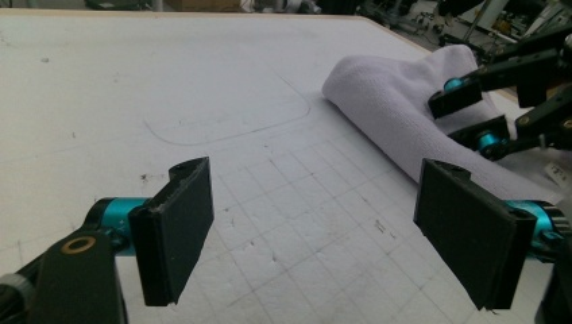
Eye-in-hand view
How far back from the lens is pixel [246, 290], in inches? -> It's 5.3 in away.
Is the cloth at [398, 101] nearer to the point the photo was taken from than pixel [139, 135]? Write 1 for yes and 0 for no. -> 0
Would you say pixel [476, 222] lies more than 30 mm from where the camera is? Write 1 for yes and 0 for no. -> 1
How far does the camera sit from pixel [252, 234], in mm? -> Looks like 159 mm.
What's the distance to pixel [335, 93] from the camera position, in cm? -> About 26.2 cm from the camera.
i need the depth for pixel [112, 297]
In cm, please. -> 4.6 cm or so.
